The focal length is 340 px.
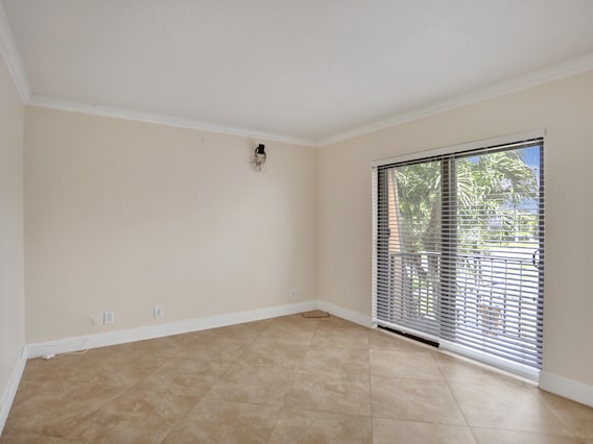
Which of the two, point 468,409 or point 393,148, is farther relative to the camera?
point 393,148

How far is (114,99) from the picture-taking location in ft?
10.5

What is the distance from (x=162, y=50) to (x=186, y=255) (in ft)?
7.42

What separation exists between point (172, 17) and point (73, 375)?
2.81 meters

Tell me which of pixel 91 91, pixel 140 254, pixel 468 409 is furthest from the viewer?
pixel 140 254

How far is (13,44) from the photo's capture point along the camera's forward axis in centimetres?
220

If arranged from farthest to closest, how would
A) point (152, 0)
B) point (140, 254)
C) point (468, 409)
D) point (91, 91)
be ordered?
point (140, 254) > point (91, 91) > point (468, 409) > point (152, 0)

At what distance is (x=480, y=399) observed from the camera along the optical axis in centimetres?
243

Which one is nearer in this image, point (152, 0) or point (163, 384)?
point (152, 0)

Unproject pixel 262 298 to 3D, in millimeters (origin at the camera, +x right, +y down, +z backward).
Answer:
(-442, 1002, -4429)

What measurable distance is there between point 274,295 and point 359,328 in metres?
1.20

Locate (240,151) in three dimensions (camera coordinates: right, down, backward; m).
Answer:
(-0.70, -0.88, -4.25)

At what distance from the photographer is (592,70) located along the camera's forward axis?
234 centimetres

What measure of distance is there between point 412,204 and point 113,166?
3152mm

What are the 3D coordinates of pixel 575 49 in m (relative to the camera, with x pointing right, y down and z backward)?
(1.86, -1.15, -2.24)

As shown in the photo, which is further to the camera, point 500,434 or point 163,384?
point 163,384

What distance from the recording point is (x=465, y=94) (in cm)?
302

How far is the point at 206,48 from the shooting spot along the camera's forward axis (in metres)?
2.25

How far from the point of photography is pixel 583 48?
2.23 m

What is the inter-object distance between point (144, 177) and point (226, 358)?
2.05 meters

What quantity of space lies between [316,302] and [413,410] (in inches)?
103

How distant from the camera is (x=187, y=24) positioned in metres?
1.98

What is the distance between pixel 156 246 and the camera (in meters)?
3.71
